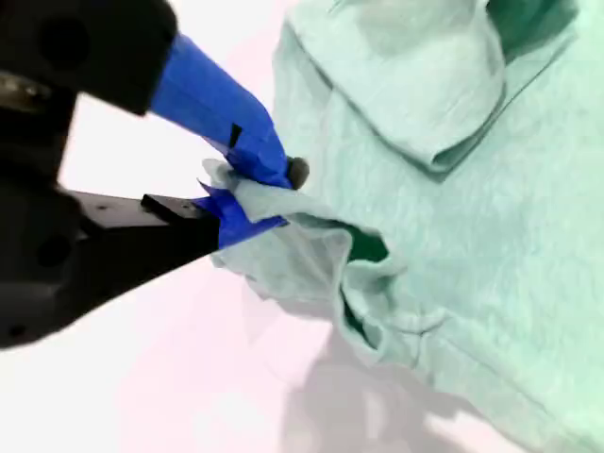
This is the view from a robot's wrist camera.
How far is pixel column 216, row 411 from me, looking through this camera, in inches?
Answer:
7 inches
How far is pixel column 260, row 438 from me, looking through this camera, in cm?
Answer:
16 centimeters
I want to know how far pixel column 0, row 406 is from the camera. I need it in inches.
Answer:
11 inches
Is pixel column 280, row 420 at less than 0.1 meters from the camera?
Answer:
No
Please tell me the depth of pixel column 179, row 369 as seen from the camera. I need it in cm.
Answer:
19 centimeters
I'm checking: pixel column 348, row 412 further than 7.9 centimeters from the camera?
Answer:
Yes
